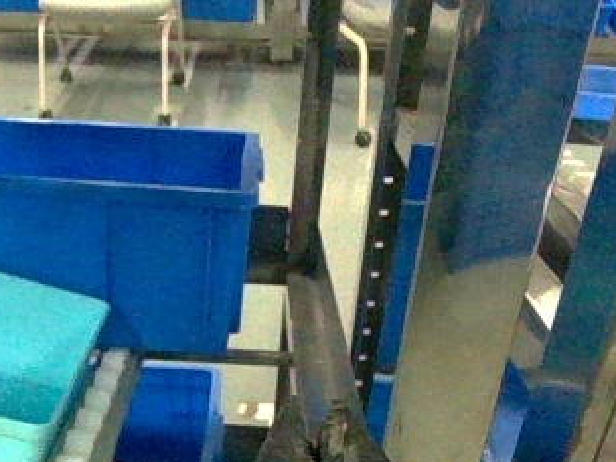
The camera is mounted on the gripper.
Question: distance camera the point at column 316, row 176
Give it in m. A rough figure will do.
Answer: ~1.01 metres

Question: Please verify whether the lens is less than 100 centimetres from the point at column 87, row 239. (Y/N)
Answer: Y

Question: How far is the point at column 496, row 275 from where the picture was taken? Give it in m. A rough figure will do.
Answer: ~0.26 metres

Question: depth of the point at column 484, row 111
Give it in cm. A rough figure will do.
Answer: ~24 centimetres

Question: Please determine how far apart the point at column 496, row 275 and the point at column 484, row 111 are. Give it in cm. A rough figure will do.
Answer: ~6 centimetres

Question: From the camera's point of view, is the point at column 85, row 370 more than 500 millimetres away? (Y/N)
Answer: Y

